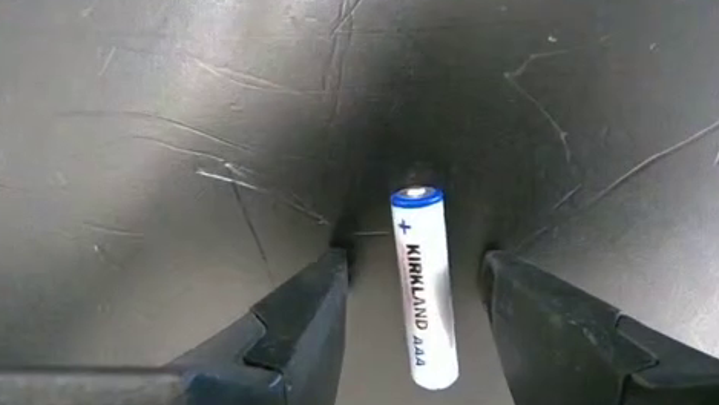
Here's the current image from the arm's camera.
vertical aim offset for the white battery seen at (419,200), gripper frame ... 2.0 centimetres up
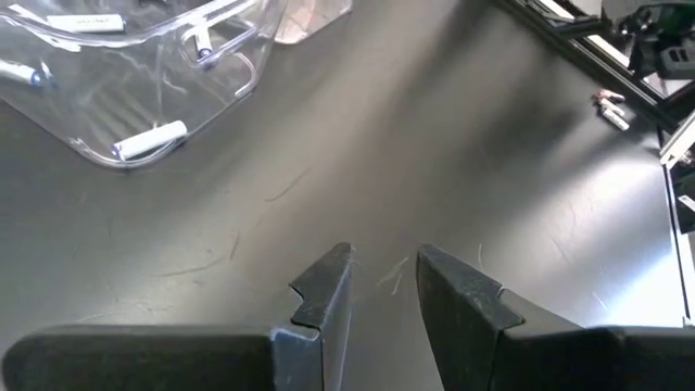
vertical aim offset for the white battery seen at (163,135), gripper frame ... 1.7 centimetres up
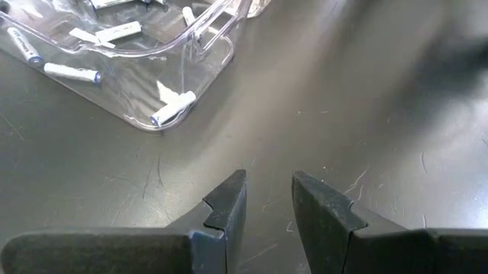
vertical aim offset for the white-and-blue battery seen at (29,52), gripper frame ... 5.4 centimetres up
